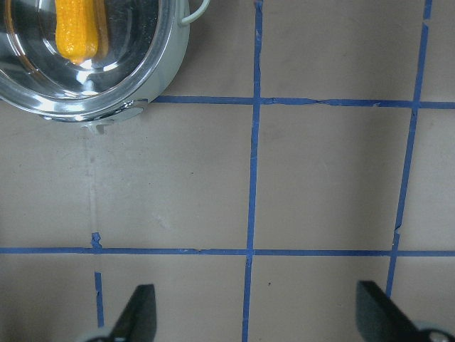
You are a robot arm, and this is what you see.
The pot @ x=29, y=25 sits 42.7 centimeters from the gripper's fingertips.
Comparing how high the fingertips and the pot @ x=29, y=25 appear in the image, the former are lower.
